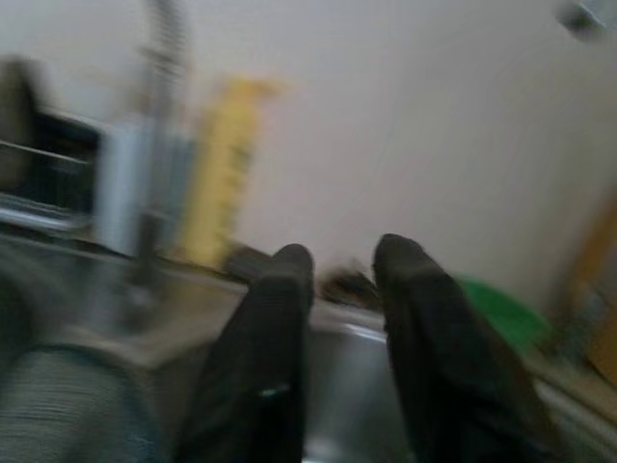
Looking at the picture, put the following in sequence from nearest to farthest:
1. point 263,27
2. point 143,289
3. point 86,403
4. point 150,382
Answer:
1. point 86,403
2. point 150,382
3. point 143,289
4. point 263,27

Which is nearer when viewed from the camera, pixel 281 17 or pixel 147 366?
pixel 147 366

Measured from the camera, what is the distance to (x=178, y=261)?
382mm

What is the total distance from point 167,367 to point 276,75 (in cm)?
28.4

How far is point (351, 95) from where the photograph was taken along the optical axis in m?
0.406

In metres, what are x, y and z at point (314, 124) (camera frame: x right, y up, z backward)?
(0.006, 0.104, -0.407)

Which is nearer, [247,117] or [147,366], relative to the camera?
[147,366]

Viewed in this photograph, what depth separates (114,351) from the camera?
0.241 m

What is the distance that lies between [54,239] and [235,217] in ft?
0.546

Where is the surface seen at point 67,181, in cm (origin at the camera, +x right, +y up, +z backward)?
(-21.4, 3.8, -34.4)

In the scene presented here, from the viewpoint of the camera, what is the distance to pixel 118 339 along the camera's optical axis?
0.255m

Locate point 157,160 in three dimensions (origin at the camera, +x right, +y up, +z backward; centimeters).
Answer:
(-11.3, 4.8, -29.2)

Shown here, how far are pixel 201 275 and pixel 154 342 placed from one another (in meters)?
0.115

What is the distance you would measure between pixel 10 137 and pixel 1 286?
0.393 feet

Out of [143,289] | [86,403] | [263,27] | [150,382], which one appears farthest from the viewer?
[263,27]

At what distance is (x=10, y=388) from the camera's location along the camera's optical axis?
198mm

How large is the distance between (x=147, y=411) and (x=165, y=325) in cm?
7.1

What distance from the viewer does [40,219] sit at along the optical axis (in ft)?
1.109

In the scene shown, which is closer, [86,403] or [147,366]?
[86,403]

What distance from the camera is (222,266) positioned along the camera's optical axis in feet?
1.295

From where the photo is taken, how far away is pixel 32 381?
20.2 cm

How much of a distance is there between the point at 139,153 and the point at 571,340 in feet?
1.510

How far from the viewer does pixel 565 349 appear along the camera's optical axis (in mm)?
409
